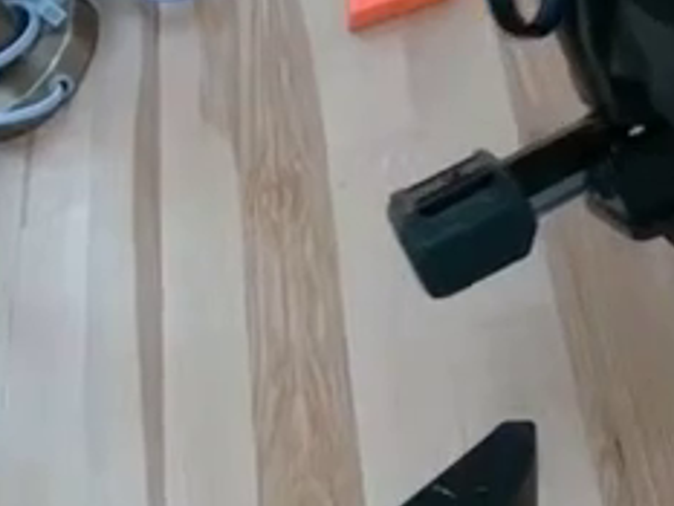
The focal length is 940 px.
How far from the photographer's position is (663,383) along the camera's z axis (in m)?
0.30

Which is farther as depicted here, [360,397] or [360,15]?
[360,15]

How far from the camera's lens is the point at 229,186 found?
0.45 m

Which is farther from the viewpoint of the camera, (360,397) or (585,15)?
(360,397)

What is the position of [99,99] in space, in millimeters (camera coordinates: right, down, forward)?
(-117, -79, 532)

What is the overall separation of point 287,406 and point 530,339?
0.10 metres

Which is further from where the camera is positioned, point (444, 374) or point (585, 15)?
point (444, 374)

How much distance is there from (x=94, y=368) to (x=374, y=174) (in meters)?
0.15

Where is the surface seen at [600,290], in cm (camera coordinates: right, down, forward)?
(9.4, 1.3, 32.9)

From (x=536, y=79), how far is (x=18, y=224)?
0.28 metres

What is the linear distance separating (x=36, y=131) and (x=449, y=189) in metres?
0.36

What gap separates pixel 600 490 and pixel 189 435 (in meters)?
0.18

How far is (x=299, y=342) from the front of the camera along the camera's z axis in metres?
0.39

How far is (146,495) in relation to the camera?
0.41 meters

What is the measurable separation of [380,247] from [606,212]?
0.16m

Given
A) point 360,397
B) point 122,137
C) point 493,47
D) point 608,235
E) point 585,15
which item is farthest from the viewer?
point 122,137

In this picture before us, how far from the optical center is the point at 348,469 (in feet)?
1.17

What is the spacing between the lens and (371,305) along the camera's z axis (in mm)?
382

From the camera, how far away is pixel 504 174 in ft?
0.77

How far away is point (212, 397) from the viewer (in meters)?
0.41

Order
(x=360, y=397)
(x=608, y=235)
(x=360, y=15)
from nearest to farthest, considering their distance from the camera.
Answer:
(x=608, y=235) < (x=360, y=397) < (x=360, y=15)

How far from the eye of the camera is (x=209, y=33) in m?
0.51

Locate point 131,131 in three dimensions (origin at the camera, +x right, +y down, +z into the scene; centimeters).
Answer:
(-9.7, -6.0, 50.6)
